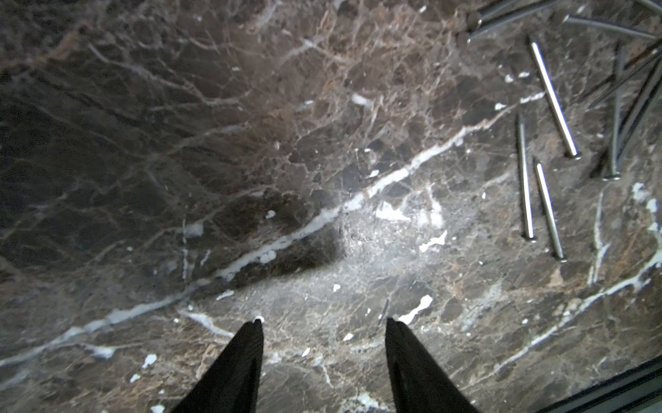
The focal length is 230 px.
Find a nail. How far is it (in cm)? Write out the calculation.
Position in the image: (573, 154)
Opposite edges: (530, 43), (575, 159)
Size in the image = sqrt((575 - 530)**2 + (159 - 43)**2) = 124 px
True size ~ 7.1 cm
Depth = focal length * true size / size in the image = 230 * 7.1 / 124 = 13.2 cm
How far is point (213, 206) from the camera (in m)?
0.11
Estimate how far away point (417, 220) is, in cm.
13.0
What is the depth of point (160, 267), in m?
0.11
